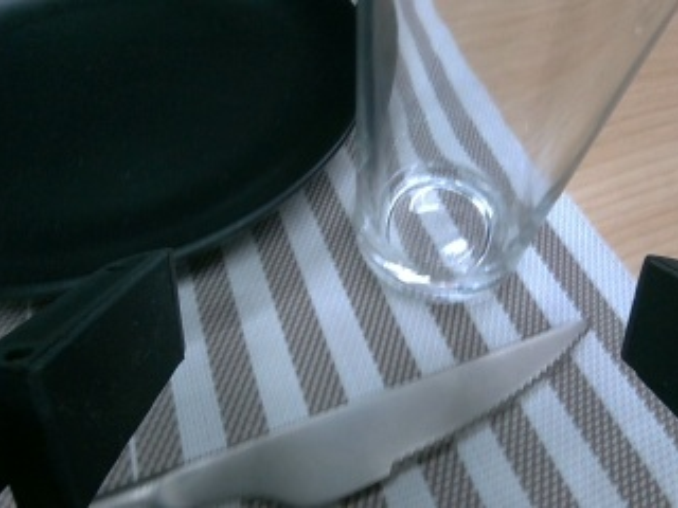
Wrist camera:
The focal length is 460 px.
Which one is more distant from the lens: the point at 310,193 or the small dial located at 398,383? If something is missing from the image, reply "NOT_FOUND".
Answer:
NOT_FOUND
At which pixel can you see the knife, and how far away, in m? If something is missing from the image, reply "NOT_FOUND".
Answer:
367,434, 0.12 m
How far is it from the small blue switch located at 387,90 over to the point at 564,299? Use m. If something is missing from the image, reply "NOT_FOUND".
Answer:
NOT_FOUND
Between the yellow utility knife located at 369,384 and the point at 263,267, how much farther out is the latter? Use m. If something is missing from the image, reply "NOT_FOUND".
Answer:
NOT_FOUND
